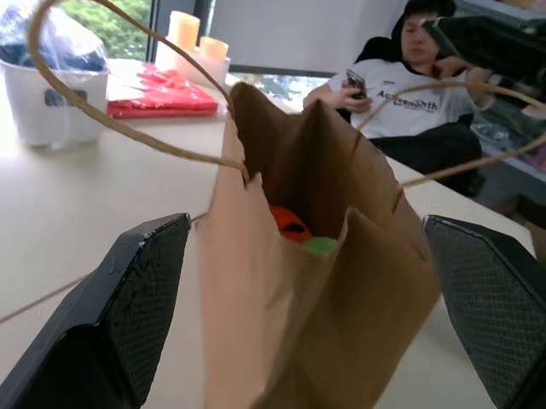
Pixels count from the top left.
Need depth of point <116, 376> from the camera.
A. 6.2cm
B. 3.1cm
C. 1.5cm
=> A.
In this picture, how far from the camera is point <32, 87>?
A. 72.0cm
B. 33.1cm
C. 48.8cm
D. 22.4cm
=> B.
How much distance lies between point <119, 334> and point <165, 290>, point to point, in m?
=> 0.021m.
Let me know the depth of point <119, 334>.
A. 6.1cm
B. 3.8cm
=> A.
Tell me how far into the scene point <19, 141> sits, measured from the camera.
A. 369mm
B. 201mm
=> A.
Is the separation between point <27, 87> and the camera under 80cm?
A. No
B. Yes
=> B.
